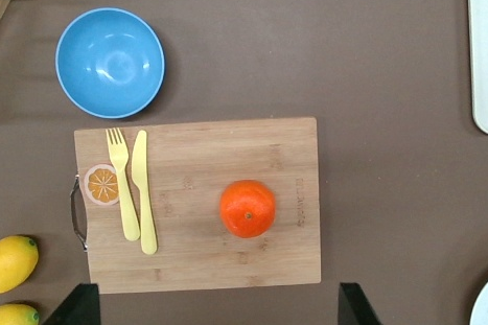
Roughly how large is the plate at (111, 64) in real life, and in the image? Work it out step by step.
True span ≈ 13.5 cm
Edge pixels: (110, 7), (110, 117)
Span in pixels = 117 − 7 = 110 px
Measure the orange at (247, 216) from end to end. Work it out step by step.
True span ≈ 7.2 cm
Edge pixels: (247, 180), (247, 237)
Span in pixels = 237 − 180 = 57 px
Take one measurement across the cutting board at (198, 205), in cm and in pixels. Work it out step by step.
True span ≈ 32.3 cm
Edge pixels: (85, 211), (318, 200)
Span in pixels = √((318 − 85)² + (211 − 200)²) = 233 px
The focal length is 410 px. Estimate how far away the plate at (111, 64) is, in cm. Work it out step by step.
Distance = focal length × true span ÷ span in pixels = 410 × 13.5 ÷ 110 = 50.3 cm
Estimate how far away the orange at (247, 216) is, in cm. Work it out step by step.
Distance = focal length × true span ÷ span in pixels = 410 × 7.2 ÷ 57 = 51.8 cm
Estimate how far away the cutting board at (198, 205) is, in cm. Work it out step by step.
Distance = focal length × true span ÷ span in pixels = 410 × 32.3 ÷ 233 = 56.8 cm
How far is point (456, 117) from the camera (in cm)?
55.9
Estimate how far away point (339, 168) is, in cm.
56.8
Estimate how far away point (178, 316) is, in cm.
59.5
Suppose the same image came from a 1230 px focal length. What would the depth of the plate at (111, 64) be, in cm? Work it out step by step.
Distance = focal length × true span ÷ span in pixels = 1230 × 13.5 ÷ 110 = 151.0 cm
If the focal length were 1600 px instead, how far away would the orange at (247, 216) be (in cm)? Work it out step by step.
Distance = focal length × true span ÷ span in pixels = 1600 × 7.2 ÷ 57 = 202.1 cm
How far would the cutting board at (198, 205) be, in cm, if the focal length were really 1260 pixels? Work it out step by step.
Distance = focal length × true span ÷ span in pixels = 1260 × 32.3 ÷ 233 = 174.7 cm
